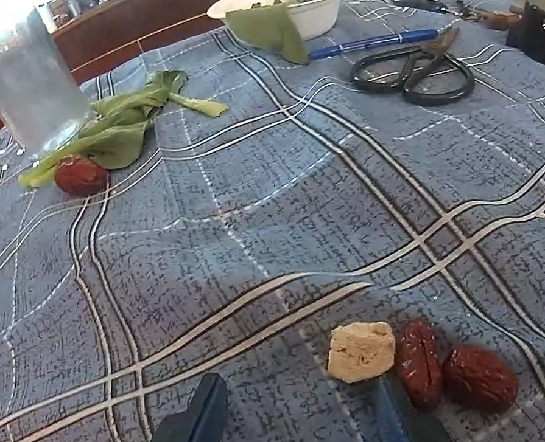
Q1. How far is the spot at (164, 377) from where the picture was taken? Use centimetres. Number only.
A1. 13.6

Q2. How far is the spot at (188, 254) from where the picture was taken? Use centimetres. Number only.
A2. 16.0

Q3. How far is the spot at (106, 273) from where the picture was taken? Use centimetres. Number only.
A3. 16.7

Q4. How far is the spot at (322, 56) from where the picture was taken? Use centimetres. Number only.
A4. 30.7

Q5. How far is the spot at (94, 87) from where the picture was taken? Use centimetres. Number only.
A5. 42.0

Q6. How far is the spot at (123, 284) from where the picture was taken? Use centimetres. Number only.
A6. 16.0

